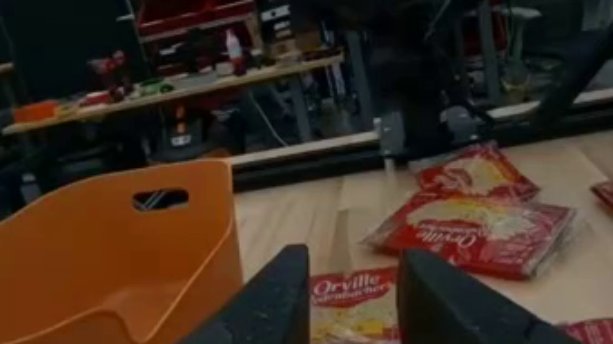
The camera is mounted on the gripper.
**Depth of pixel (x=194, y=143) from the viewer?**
3216 millimetres.

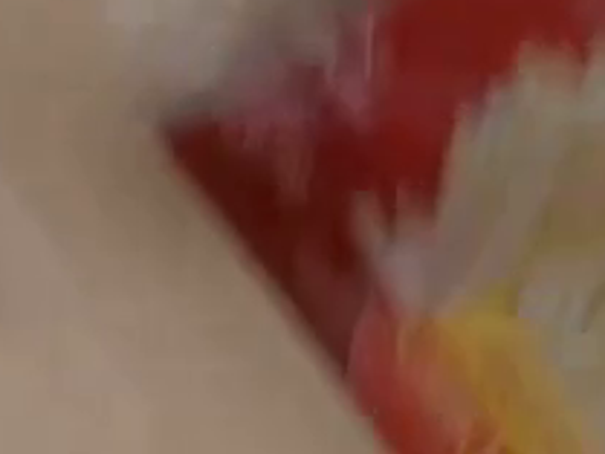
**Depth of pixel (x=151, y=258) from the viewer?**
130 millimetres.

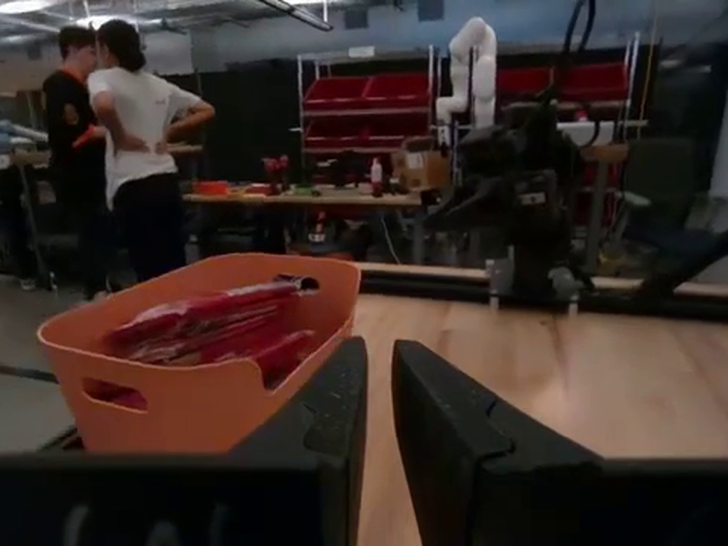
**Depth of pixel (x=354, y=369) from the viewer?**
87 millimetres.

